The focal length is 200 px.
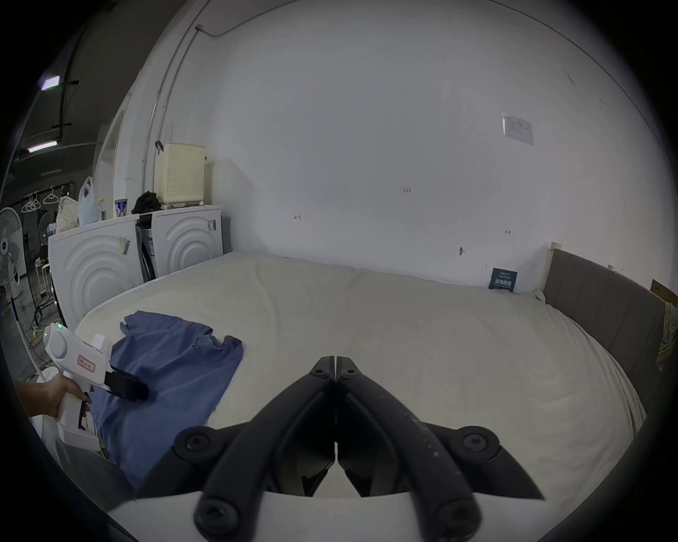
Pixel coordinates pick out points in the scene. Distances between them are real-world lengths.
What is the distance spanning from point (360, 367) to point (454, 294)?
63.7 centimetres

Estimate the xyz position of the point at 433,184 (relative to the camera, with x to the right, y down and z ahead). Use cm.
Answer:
(49.3, -46.0, 91.2)

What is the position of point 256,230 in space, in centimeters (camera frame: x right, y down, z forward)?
(-58.9, -29.7, 133.6)

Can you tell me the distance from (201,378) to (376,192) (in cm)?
107.7

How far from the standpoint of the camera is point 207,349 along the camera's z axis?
36.3 centimetres

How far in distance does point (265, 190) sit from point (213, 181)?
61.7cm

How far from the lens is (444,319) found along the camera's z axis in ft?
1.93

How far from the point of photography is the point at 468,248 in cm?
93.7

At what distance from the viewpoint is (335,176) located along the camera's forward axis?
1066 millimetres

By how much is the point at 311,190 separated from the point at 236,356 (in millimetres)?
1010

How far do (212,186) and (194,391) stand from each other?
1673mm

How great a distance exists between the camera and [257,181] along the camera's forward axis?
4.044ft

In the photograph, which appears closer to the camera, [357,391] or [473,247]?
[357,391]

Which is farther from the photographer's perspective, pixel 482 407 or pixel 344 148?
pixel 344 148

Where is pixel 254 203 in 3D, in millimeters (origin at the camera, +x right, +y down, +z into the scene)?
(-598, -484, 1287)

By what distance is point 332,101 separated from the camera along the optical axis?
92.8cm

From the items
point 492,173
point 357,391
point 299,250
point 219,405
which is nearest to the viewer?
point 357,391

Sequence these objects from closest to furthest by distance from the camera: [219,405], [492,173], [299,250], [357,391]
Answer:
[357,391], [219,405], [492,173], [299,250]

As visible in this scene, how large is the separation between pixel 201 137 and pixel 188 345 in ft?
6.36

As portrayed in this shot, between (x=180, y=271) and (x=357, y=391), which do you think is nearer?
(x=357, y=391)

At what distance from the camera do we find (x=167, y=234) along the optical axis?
86.1cm

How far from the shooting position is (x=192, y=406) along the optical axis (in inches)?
9.38

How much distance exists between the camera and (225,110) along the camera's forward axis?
3.784 ft
